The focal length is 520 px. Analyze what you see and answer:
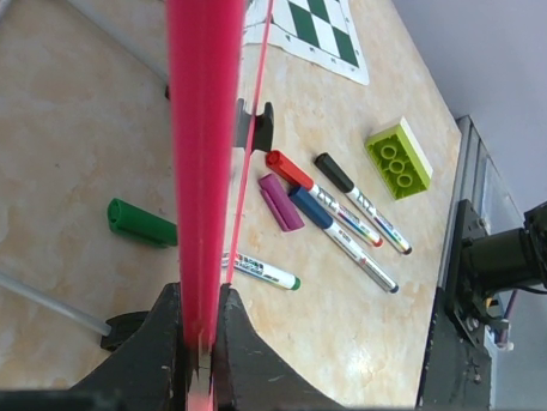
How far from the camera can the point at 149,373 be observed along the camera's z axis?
0.275ft

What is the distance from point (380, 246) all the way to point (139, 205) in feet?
0.800

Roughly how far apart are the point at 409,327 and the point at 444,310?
0.279 feet

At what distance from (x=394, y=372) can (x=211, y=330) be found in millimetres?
346

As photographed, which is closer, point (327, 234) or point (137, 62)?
point (137, 62)

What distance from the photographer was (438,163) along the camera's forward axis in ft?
2.154

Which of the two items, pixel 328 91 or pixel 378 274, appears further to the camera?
pixel 328 91

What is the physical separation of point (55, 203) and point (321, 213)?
204 mm

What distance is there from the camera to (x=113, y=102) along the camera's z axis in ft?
0.860

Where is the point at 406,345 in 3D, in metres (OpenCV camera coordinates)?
(0.108, 0.116, 0.440)

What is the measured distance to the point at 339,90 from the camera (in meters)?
0.490

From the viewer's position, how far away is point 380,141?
1.631 feet

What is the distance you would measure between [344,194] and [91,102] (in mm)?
236

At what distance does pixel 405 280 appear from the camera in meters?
0.479

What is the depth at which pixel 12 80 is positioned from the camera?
0.217m

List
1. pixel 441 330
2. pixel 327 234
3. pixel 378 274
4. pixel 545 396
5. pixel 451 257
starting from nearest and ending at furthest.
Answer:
pixel 327 234
pixel 378 274
pixel 441 330
pixel 451 257
pixel 545 396

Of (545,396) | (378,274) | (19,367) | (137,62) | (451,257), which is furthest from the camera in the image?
(545,396)

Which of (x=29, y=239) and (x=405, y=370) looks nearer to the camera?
(x=29, y=239)

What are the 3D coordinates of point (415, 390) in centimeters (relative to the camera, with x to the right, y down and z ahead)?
(11.4, 15.0, 43.2)

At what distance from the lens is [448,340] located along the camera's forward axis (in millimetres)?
508

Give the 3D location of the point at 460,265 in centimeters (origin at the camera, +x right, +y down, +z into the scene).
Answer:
(19.4, 6.4, 57.5)

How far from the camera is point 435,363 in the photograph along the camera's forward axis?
47.1 cm

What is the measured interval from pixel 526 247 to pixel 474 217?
0.362 feet
